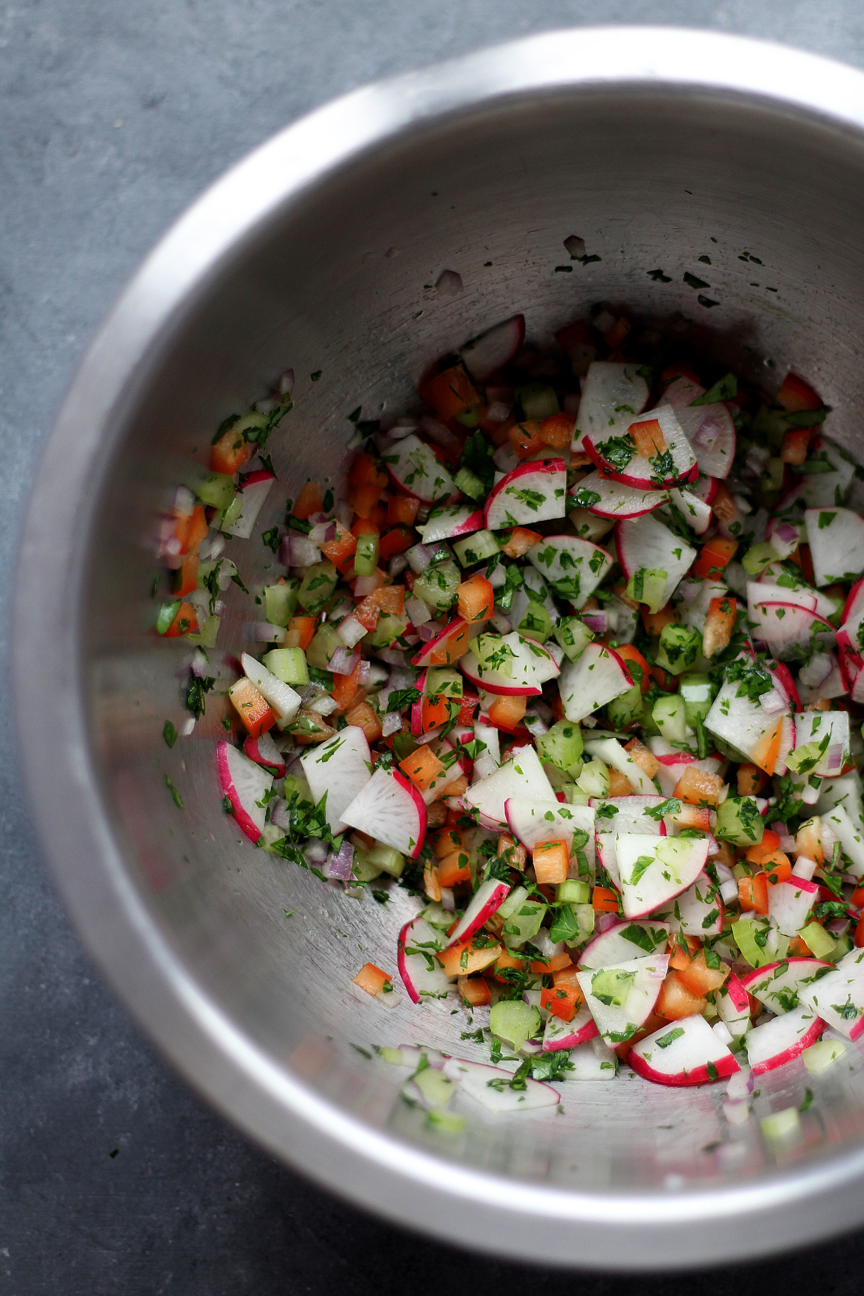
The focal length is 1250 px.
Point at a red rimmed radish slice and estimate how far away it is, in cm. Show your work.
Location: (683, 1054)
Opposite edges: (627, 1054), (732, 1055)
Apparent size = sqrt((732 - 627)**2 + (1055 - 1054)**2) = 105 px
Real size ~ 2.5 cm
Depth = focal length * real size / apparent size = 1250 * 2.5 / 105 = 29.8 cm
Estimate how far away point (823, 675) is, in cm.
33.0
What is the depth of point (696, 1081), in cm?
29.6
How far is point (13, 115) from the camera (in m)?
0.336
